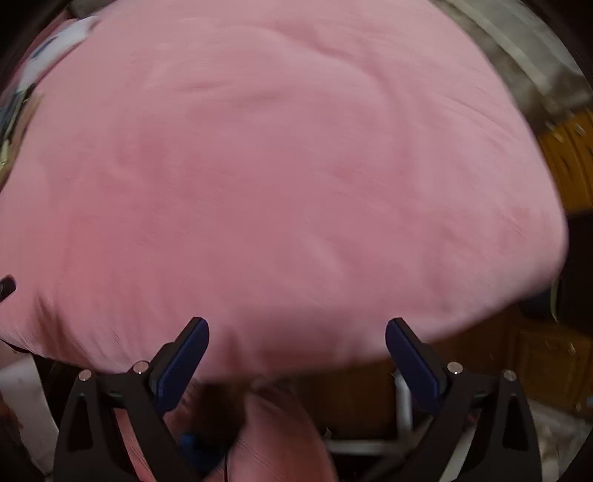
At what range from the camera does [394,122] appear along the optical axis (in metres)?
0.160

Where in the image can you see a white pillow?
(55,45)

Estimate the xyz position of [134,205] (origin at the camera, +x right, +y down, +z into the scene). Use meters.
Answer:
(-0.128, -0.040, 0.143)

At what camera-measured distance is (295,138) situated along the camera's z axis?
154 millimetres

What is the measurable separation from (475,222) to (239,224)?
198mm

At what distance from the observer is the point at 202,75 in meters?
0.157

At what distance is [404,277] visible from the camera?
14.5 centimetres

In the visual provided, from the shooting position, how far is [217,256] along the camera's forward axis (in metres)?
0.142

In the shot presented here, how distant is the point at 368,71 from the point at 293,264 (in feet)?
0.694

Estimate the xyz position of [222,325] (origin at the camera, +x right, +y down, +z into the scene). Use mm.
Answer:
(-48, 46, 138)

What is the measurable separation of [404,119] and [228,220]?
176 millimetres

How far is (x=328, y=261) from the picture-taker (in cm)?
14.4

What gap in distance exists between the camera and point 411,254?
147mm

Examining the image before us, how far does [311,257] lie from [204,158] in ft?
0.352

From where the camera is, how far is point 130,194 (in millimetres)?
144
